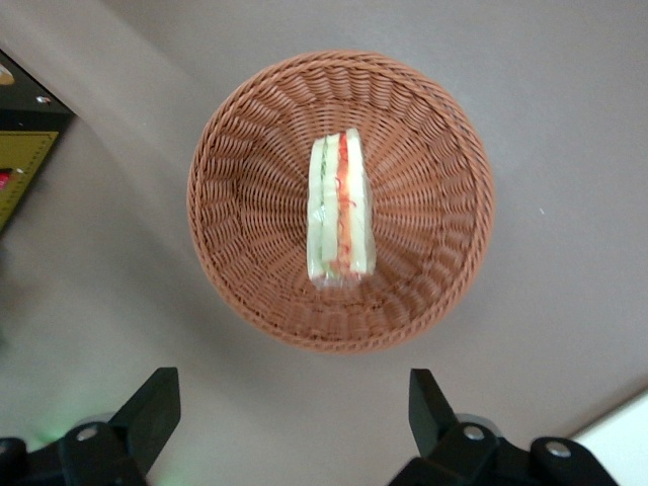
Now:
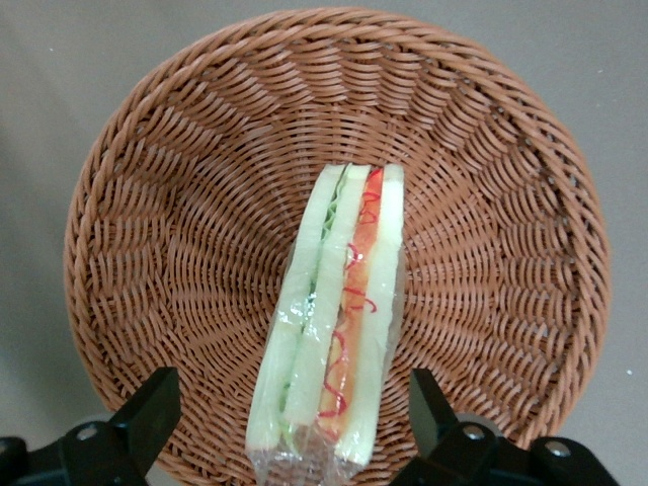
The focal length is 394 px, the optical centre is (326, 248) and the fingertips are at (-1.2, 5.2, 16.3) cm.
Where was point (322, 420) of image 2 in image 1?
[340, 257]
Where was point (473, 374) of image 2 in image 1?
[439, 239]
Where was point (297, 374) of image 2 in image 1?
[323, 242]
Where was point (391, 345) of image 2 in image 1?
[368, 221]
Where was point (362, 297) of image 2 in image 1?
[347, 201]
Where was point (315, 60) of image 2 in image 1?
[291, 85]
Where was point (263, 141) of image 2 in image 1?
[276, 137]
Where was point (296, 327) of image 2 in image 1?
[318, 224]
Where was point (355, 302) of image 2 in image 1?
[344, 204]
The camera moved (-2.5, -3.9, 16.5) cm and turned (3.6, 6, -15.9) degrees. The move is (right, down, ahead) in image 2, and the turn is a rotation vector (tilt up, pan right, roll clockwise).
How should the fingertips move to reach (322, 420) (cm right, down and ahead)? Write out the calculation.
Match in image 1: (340, 257)
Lens distortion: small
Without the rotation = (340, 257) rotated by (-3.6, -6, 15.9) degrees = (293, 279)
Parallax in y = 279 − 420 = -141 px
Pixels from centre = 279 − 248 = 31 px
Depth = (focal length × move down − pixels from centre × move ahead) / parallax = (394 × (-3.9) − 31 × 16.5) / (-141) = (-1536.6 − 511.5) / (-141) = -2048.1 / (-141) = 14.5 cm
Right of the camera = (x − centre x) × depth / focal length = (322 − 326) × 14.5 / 394 = -0.1 cm
Down from the camera = (y − centre y) × depth / focal length = (420 − 248) × 14.5 / 394 = 6.3 cm
From the fingertips = (right, down, depth) − fingertips = (-0.1, 6.3, 14.5) − (-1.2, 5.2, 16.3) = (1.1, 1.1, -1.8) cm
Would the fingertips close on that exact spot? yes
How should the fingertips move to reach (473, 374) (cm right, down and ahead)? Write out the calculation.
Match in image 1: (439, 239)
Lens distortion: small
Without the rotation = (439, 239) rotated by (-3.6, -6, 15.9) degrees = (391, 288)
Parallax in y = 288 − 374 = -86 px
Pixels from centre = 288 − 248 = 40 px
Depth = (focal length × move down − pixels from centre × move ahead) / parallax = (394 × (-3.9) − 40 × 16.5) / (-86) = (-1536.6 − 660) / (-86) = -2196.6 / (-86) = 25.5 cm
Right of the camera = (x − centre x) × depth / focal length = (473 − 326) × 25.5 / 394 = 9.5 cm
Down from the camera = (y − centre y) × depth / focal length = (374 − 248) × 25.5 / 394 = 8.2 cm
From the fingertips = (right, down, depth) − fingertips = (9.5, 8.2, 25.5) − (-1.2, 5.2, 16.3) = (10.7, 3.0, 9.2) cm
Would the fingertips close on that exact spot? no
